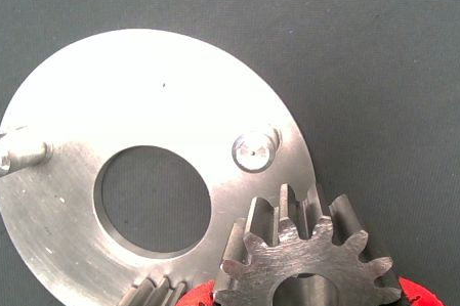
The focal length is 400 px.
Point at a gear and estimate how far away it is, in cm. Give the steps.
Pixel: (299, 290)
Endpoints: (223, 259), (387, 303)
Span in pixels = √((387 - 223)² + (303 - 259)²) = 170 px
Physical span ≈ 3.6 cm
Distance from the camera = focal length · physical span / span in pixels = 400 · 3.6 / 170 = 8.5 cm
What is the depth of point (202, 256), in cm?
16.7
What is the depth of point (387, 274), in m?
0.087
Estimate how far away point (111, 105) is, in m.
0.148
